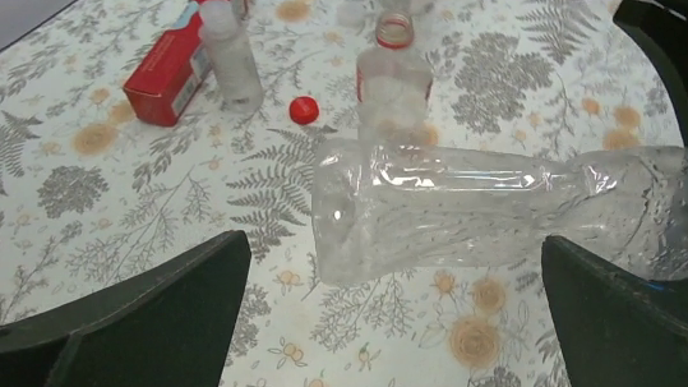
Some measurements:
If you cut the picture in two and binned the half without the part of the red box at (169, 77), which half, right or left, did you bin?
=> Right
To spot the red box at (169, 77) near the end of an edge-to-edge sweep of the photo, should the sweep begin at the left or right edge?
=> Right
